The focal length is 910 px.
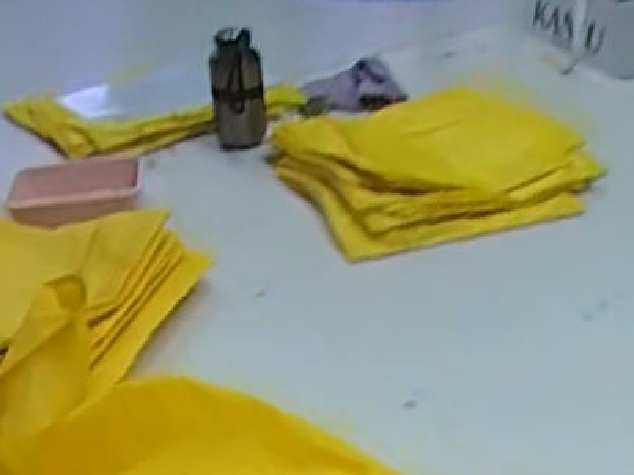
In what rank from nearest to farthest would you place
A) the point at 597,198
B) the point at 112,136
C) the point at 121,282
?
the point at 121,282 → the point at 597,198 → the point at 112,136

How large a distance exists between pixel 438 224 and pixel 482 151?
190 mm

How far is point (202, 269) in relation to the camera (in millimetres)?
961

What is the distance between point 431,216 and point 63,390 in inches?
19.51

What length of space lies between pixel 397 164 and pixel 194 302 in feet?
1.253

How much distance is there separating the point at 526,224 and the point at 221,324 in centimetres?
39.7

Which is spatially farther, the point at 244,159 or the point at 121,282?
the point at 244,159

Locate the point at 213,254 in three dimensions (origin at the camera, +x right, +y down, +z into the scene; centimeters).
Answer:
(-11.0, 1.7, 96.4)

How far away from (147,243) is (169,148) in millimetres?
424

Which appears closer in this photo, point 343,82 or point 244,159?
point 244,159

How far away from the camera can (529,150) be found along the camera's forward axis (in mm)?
1214

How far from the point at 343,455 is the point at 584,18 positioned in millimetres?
1181

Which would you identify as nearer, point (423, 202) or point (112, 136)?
point (423, 202)

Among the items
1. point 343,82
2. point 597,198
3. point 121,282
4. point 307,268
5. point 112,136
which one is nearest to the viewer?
point 121,282

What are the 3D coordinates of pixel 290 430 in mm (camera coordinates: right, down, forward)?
(-21, 148, 702)

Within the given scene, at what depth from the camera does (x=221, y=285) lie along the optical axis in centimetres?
96.5

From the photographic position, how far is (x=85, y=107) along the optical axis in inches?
62.47

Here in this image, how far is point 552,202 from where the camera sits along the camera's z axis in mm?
1127

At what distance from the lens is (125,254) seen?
92.2 centimetres

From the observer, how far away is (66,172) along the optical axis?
1114 millimetres

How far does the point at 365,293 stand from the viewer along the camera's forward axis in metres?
1.006

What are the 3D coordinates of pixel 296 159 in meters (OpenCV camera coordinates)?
(-0.028, -0.107, 1.258)

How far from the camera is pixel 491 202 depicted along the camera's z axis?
1120 mm
